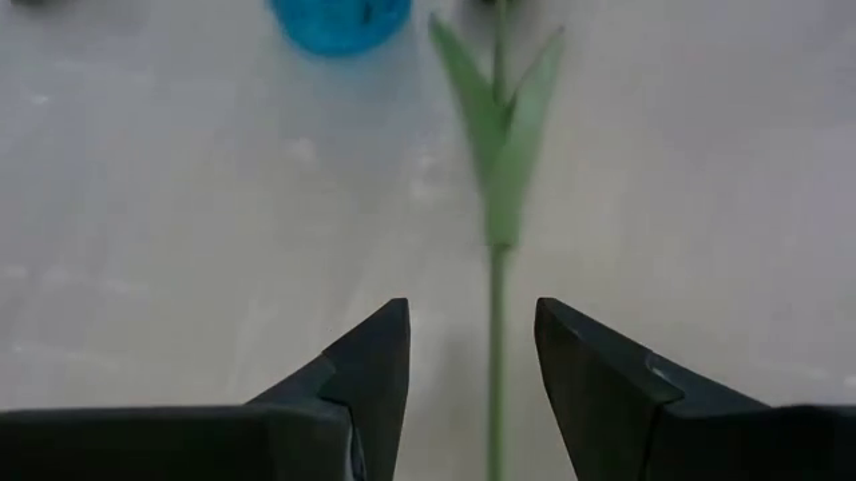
Prompt: Before grasping the blue vase at x=340, y=20, does the gripper need to go left? Answer yes or no.
Response: Yes

Prompt: Compute the up-down displacement of the thin green stem at x=498, y=333 from the gripper's pointing axis in the gripper's frame.
Response: You need 29 mm down.

Prompt: Lateral offset, tool tip to the thin green stem at x=498, y=333?
Response: Roughly 14 mm right for the thin green stem at x=498, y=333.

Prompt: How far does the TCP still need to travel forward to reach the level of the blue vase at x=340, y=20?
Response: Roughly 107 mm ahead of the tips.

